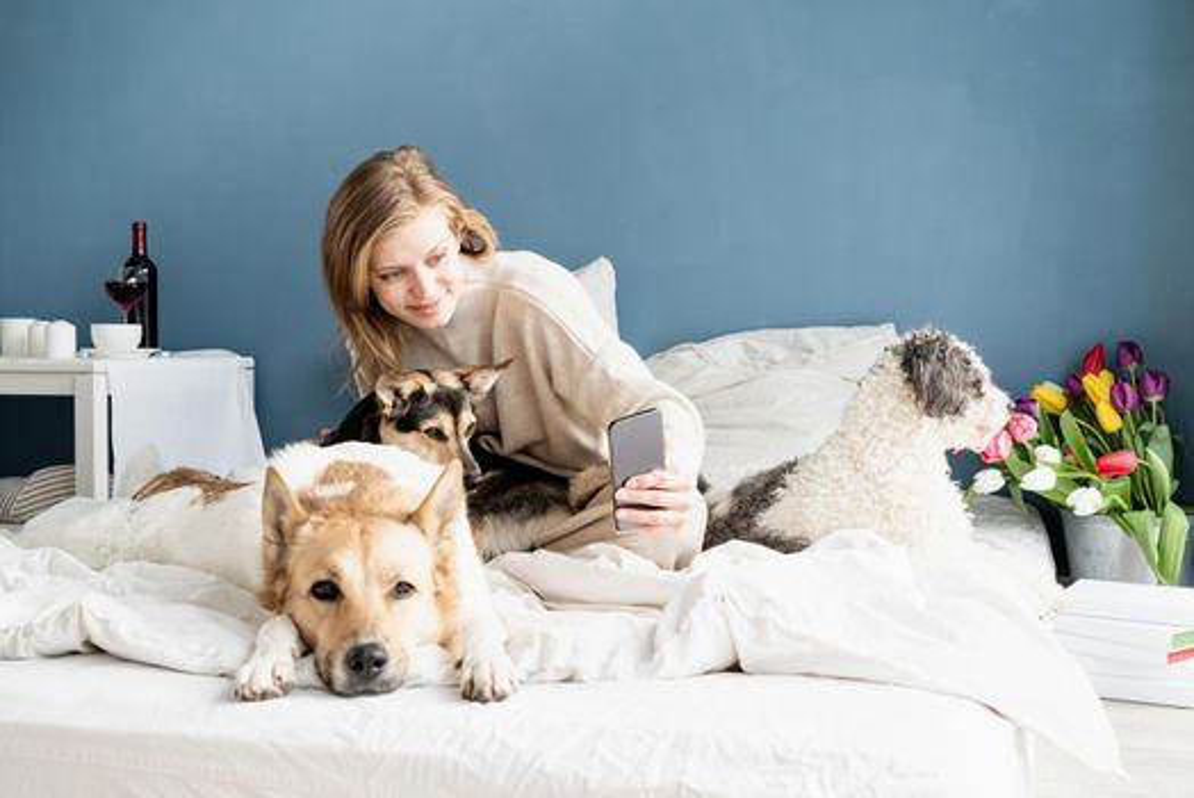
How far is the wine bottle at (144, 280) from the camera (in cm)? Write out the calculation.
Endpoints: (137, 220), (143, 347)
True size ≈ 38.9 cm
Size in the image = √((143 - 137)² + (347 - 220)²) = 127 px
Focal length ≈ 1230 px
Depth = focal length × true size / size in the image = 1230 × 38.9 / 127 = 376.7 cm
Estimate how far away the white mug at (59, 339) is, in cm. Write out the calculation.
Endpoints: (61, 319), (61, 360)
True size ≈ 11.0 cm
Size in the image = 360 - 319 = 41 px
Depth = focal length × true size / size in the image = 1230 × 11.0 / 41 = 330.0 cm
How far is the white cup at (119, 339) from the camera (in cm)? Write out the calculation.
Endpoints: (90, 339), (141, 339)
True size ≈ 14.2 cm
Size in the image = 141 - 90 = 51 px
Depth = focal length × true size / size in the image = 1230 × 14.2 / 51 = 342.5 cm
